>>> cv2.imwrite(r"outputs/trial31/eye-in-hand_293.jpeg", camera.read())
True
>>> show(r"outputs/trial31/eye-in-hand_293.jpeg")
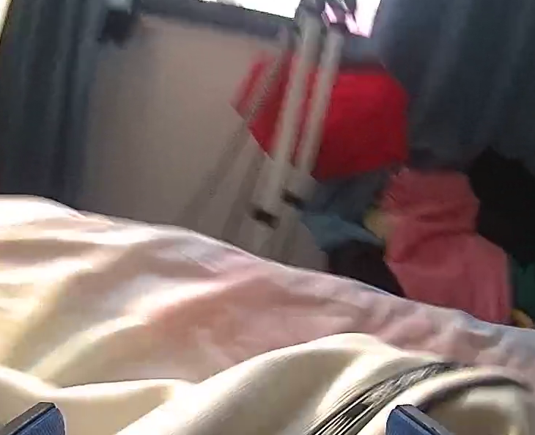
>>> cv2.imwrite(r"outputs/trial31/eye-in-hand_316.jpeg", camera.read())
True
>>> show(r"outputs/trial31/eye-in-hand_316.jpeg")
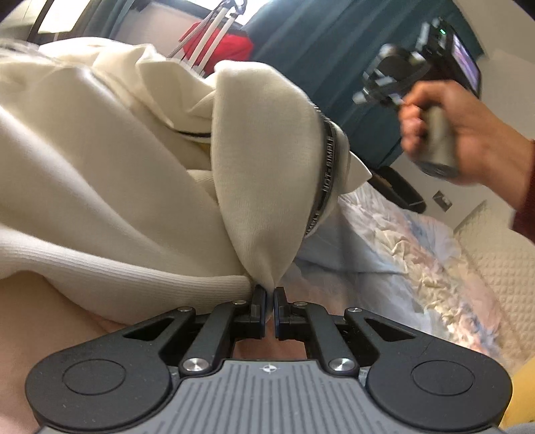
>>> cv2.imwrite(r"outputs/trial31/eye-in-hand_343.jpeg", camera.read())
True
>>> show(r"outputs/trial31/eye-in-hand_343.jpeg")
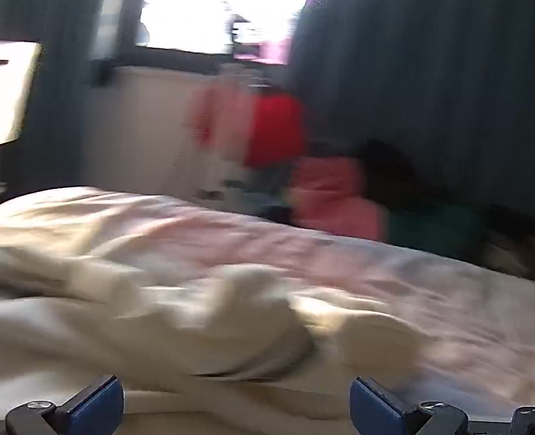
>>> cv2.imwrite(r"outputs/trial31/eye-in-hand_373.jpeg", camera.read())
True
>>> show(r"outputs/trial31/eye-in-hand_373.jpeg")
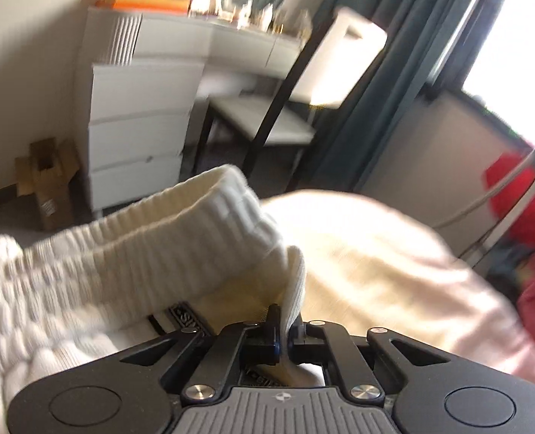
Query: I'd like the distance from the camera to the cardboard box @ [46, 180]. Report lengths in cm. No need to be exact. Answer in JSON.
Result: {"value_cm": 79}
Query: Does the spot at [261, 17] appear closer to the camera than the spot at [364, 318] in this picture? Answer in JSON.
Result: {"value": false}
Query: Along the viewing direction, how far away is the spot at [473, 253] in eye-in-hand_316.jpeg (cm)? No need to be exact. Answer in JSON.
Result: {"value_cm": 111}
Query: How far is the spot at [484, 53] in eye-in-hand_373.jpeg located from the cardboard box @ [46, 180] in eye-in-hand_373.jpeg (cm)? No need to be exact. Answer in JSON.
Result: {"value_cm": 204}
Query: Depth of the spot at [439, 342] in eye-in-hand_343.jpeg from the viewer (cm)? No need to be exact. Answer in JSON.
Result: {"value_cm": 57}
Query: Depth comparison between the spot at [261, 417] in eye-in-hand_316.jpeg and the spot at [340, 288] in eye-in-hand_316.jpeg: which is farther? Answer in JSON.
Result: {"value": "spot at [340, 288] in eye-in-hand_316.jpeg"}
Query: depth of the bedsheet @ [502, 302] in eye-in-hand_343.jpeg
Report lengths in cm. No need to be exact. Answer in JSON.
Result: {"value_cm": 76}
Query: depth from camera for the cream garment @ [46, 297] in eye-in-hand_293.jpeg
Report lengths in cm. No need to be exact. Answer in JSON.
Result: {"value_cm": 35}
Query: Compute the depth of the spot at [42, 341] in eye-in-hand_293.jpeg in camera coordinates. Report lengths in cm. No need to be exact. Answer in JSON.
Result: {"value_cm": 32}
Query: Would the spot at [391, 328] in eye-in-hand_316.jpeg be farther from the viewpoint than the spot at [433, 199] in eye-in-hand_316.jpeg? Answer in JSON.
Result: {"value": false}
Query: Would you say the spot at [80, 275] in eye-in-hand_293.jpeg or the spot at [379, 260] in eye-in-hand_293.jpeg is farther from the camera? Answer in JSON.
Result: {"value": "spot at [379, 260] in eye-in-hand_293.jpeg"}
